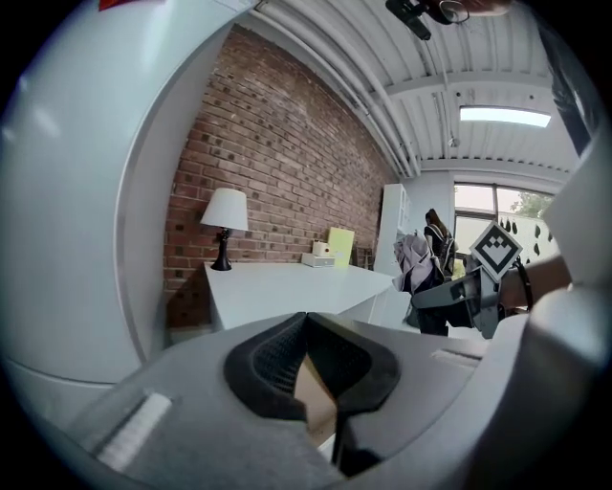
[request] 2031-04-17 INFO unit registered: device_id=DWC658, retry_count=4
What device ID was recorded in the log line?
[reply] The device ID recorded was DWC658.
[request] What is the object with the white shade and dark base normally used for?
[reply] Lighting a room
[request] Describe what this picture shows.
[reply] A fisheye view past a gripper shows a room with a lamp on a white table against a brick wall, and windows in the background.
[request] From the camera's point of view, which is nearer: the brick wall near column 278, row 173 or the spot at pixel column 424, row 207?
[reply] the brick wall near column 278, row 173
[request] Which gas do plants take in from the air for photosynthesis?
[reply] Plants take in carbon dioxide for photosynthesis.
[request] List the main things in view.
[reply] Lamp, white table, brick wall, window, gripper, black and white marker
